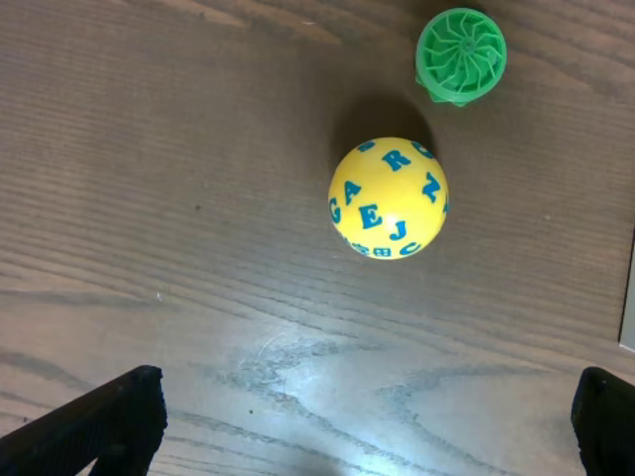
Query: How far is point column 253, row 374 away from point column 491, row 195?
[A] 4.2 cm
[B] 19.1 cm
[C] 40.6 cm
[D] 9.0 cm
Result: [B] 19.1 cm
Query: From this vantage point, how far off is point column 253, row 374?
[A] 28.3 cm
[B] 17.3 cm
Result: [A] 28.3 cm
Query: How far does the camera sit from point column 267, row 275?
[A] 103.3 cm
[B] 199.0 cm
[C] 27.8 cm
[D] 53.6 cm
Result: [C] 27.8 cm
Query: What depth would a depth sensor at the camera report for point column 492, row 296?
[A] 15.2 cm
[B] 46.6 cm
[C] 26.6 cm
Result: [C] 26.6 cm
